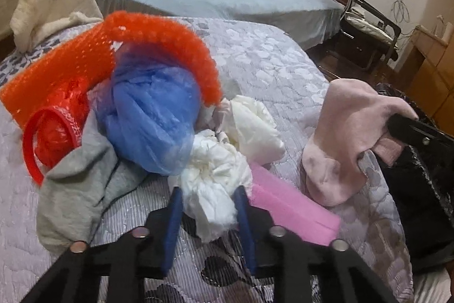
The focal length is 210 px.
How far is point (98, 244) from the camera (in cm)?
11.1
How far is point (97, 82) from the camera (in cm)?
19.3
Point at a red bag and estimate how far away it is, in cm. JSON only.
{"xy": [58, 123], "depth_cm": 11.6}
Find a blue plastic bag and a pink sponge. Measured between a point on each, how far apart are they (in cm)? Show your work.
Blue plastic bag: pixel (148, 111), depth ~ 11.5 cm
Pink sponge: pixel (294, 211), depth ~ 11.8 cm
Difference across the image ~ 10.7 cm
Depth difference = 11.8 - 11.5 = 0.3 cm
Distance = sqrt(difference across the image**2 + depth difference**2) = sqrt(10.7**2 + 0.3**2) = 10.7 cm
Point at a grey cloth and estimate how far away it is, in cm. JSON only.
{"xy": [89, 179], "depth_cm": 11.6}
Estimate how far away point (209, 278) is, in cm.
10.9
